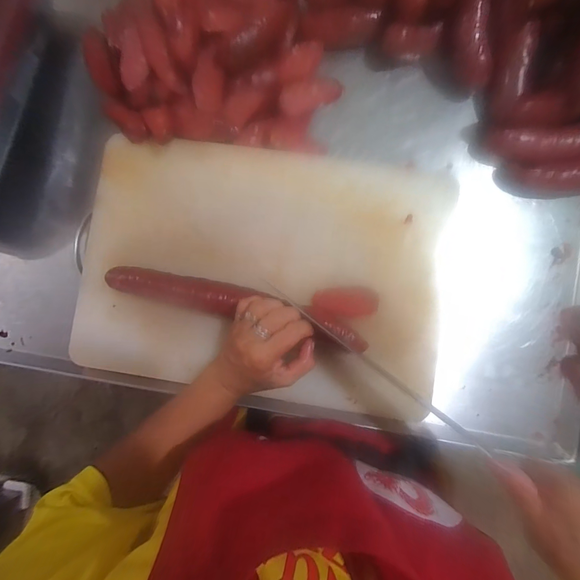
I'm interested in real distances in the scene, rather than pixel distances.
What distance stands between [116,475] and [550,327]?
1.690 ft

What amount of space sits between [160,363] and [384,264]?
301 mm

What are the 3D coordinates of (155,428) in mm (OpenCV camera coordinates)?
(-141, 145, 336)

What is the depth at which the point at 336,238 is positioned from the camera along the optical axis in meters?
0.392

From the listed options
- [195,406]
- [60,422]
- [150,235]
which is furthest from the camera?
[60,422]

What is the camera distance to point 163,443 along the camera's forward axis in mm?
328

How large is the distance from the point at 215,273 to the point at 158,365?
13.5 centimetres

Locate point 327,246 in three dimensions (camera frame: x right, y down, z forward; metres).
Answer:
(0.047, -0.053, 0.393)

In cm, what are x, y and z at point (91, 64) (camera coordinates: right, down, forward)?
(-26.1, -29.7, 42.2)

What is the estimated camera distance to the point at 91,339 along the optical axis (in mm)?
406

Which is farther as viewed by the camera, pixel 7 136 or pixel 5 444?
pixel 5 444

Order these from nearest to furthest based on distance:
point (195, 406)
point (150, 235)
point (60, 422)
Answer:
1. point (195, 406)
2. point (150, 235)
3. point (60, 422)

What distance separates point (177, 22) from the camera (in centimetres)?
35.4

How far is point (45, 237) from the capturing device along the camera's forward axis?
453 millimetres

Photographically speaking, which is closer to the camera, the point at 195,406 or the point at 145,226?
the point at 195,406

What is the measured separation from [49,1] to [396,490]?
2.166ft

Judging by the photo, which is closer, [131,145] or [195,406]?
[195,406]

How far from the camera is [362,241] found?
389 mm

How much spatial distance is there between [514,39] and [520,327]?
0.332m

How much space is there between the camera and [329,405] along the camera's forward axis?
38.7 cm

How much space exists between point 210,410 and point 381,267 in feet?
0.841

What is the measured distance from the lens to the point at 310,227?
0.394m

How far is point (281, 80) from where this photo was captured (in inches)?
15.41
